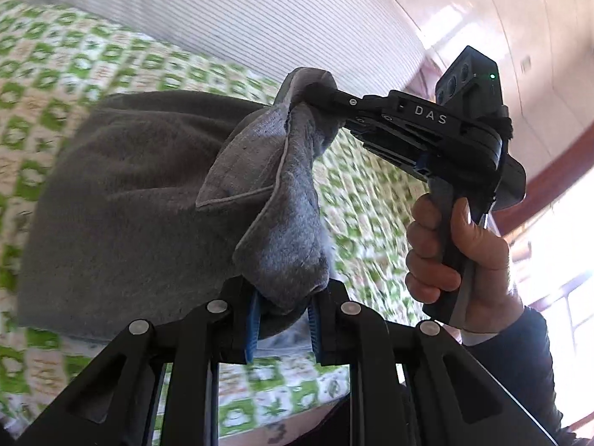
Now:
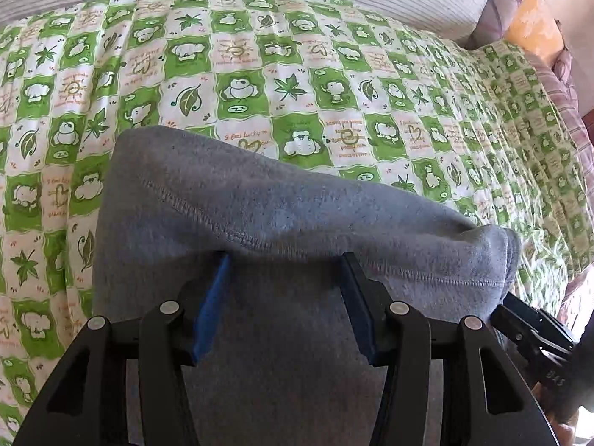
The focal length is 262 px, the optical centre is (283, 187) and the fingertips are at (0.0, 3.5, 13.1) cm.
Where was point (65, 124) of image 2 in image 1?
[94, 90]
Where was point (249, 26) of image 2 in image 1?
[207, 81]
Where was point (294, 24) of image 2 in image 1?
[232, 87]
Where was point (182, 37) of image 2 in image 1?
[170, 74]
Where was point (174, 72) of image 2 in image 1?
[162, 90]
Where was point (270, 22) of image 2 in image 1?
[220, 82]
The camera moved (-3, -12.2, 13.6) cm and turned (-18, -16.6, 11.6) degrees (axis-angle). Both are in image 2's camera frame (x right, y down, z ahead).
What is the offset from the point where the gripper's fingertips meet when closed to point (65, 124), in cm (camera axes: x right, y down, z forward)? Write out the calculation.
Same point in image 1: (94, 90)
Lens distortion: too large to triangulate
Depth ≈ 15.0 cm
Right of the camera ≈ -17.3 cm
Down from the camera ≈ -5.0 cm
Offset = (right, down, depth) - fingertips = (-17.3, -5.0, 15.0) - (0.0, 3.5, 13.1) = (-17.3, -8.5, 1.9) cm
Between the fingers? no
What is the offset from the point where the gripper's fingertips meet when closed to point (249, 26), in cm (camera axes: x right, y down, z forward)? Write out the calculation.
Same point in image 1: (207, 81)
Lens distortion: too large to triangulate
Depth ≈ 20.9 cm
Right of the camera ≈ -3.1 cm
Down from the camera ≈ -14.9 cm
Offset = (right, down, depth) - fingertips = (-3.1, -14.9, 20.9) - (0.0, 3.5, 13.1) = (-3.1, -18.4, 7.8) cm
Between the fingers? no
